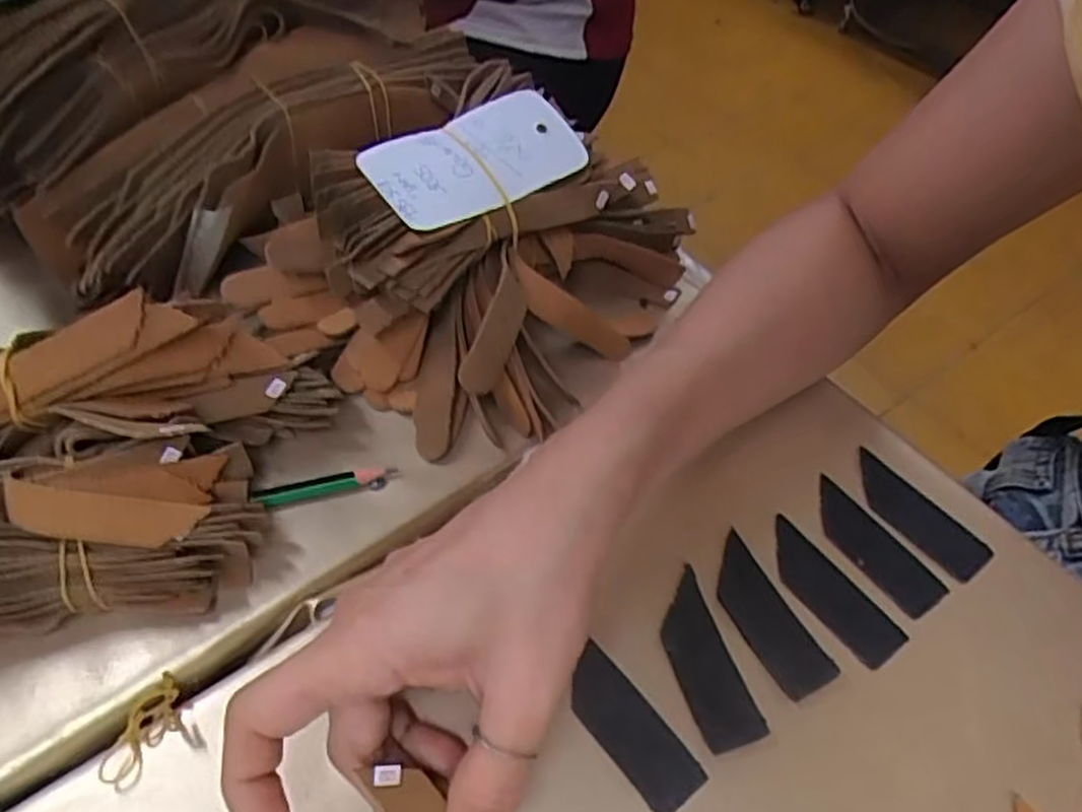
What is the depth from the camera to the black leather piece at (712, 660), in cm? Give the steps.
Edges: (684, 566), (765, 736)
Physical size parallel to the image plane ≈ 7.0 cm
Size in the image = √((765 - 684)² + (736 - 566)²) = 188 px
Focal length ≈ 770 px
Distance from the camera = focal length × physical size / size in the image = 770 × 7.0 / 188 = 28.7 cm
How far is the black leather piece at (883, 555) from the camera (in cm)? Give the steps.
Edges: (819, 490), (937, 603)
Physical size parallel to the image plane ≈ 6.7 cm
Size in the image = √((937 - 819)² + (603 - 490)²) = 163 px
Distance from the camera = focal length × physical size / size in the image = 770 × 6.7 / 163 = 31.7 cm
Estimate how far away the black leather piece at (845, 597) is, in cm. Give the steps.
Edges: (775, 519), (902, 646)
Physical size parallel to the image plane ≈ 7.1 cm
Size in the image = √((902 - 775)² + (646 - 519)²) = 180 px
Distance from the camera = focal length × physical size / size in the image = 770 × 7.1 / 180 = 30.4 cm
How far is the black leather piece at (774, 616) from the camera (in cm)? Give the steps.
Edges: (725, 540), (831, 681)
Physical size parallel to the image plane ≈ 6.8 cm
Size in the image = √((831 - 725)² + (681 - 540)²) = 176 px
Distance from the camera = focal length × physical size / size in the image = 770 × 6.8 / 176 = 29.8 cm
